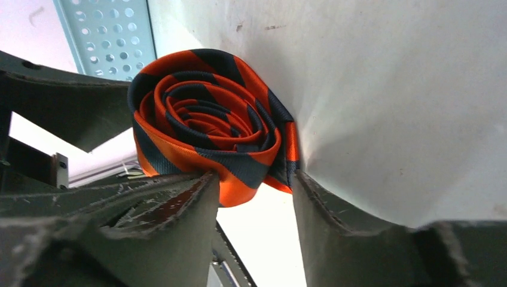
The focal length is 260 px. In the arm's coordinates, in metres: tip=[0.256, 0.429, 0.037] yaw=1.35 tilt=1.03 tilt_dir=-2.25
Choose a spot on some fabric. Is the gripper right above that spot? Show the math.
Fabric: at (213, 122)
Spot straight below the gripper: (254, 174)
Error right in the picture ≈ -0.029 m
Error up in the picture ≈ 0.025 m
Picture right, in the arm's axes = (cos(yaw), sin(yaw)) = (cos(1.35), sin(1.35)) = (0.219, 0.976)
Picture up, in the arm's axes = (-sin(yaw), cos(yaw)) = (-0.976, 0.219)
Move = error right · picture right + error up · picture up = -0.029 · (0.219, 0.976) + 0.025 · (-0.976, 0.219) = (-0.031, -0.023) m
Goal = tip + move = (0.256, 0.429) + (-0.031, -0.023) = (0.225, 0.406) m
Distance to move = √((-0.031)² + (-0.023)²) = 0.039 m
Lined up (within 0.02 m)? 0.039 ≥ 0.02, so no
